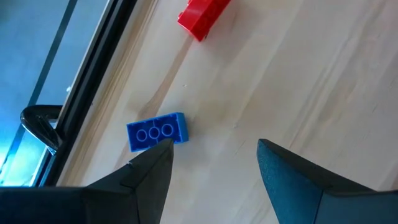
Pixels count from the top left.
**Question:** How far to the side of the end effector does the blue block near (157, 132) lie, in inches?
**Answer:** left by 2.3 inches

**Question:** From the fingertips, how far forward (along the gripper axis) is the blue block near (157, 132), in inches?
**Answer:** 4.1 inches

